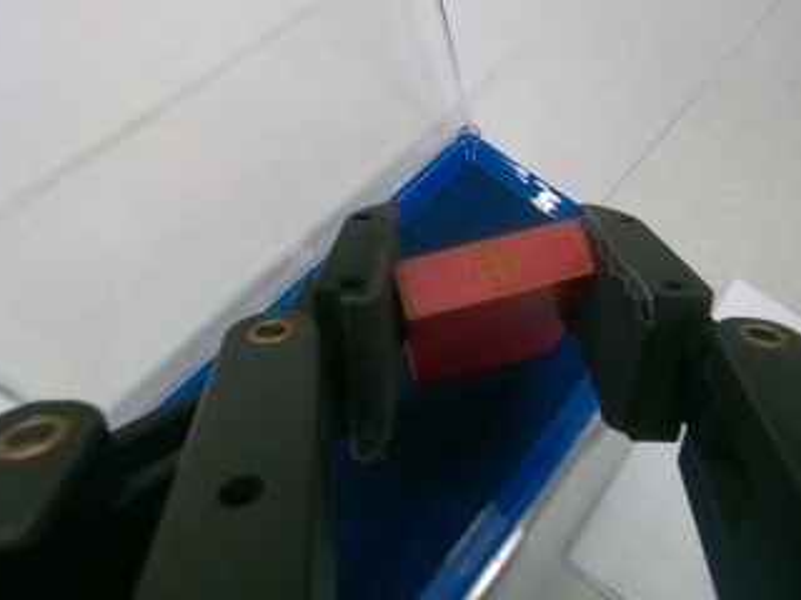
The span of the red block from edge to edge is 3.4 cm.
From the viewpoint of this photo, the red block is 9.6 cm away.
